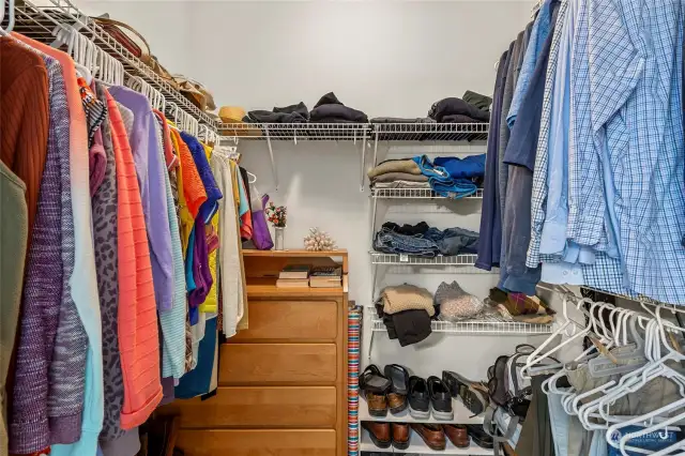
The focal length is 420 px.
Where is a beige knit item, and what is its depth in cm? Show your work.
Pixel: (396, 167)
Endpoints: (368, 171), (417, 165)
Size in pixels = sqrt((417 - 368)**2 + (171 - 165)**2) = 49 px
Physical size ~ 25.6 cm
Distance = focal length * physical size / size in pixels = 420 * 25.6 / 49 = 219.4 cm
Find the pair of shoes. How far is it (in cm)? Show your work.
Pixel: (441, 435)
Endpoints: (411, 427), (470, 441)
Size in pixels = sqrt((470 - 411)**2 + (441 - 427)**2) = 61 px
Physical size ~ 30.2 cm
Distance = focal length * physical size / size in pixels = 420 * 30.2 / 61 = 207.9 cm
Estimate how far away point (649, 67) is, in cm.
102.8
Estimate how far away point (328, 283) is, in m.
2.085
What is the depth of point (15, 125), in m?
0.919
